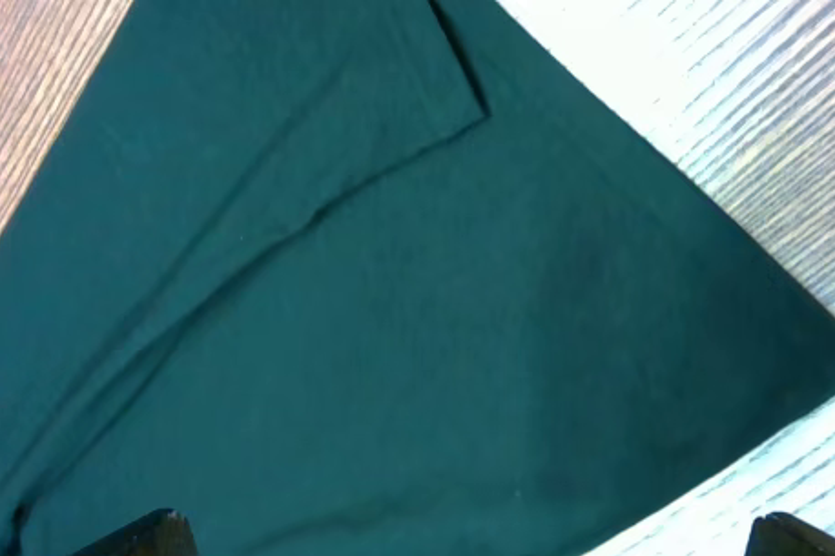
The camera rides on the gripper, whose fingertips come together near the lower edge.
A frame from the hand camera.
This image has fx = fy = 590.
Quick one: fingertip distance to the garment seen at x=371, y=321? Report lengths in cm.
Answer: about 19.3 cm
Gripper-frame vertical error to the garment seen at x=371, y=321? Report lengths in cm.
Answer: 4.3 cm down
